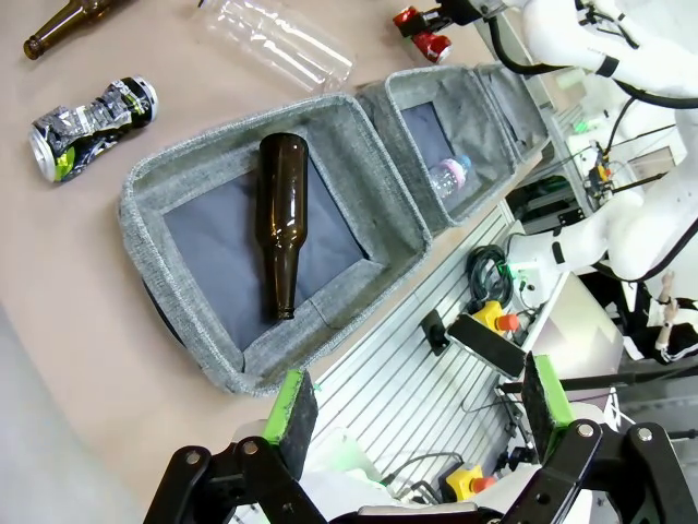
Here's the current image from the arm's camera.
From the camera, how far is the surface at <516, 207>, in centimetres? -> 243.4
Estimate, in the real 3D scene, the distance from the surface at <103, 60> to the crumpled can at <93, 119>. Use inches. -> 4.4
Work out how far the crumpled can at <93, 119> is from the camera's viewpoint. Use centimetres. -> 28.8
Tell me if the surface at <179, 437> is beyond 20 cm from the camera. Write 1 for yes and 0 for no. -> 1
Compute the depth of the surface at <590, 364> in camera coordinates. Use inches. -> 40.3
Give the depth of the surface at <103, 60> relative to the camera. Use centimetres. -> 33.3
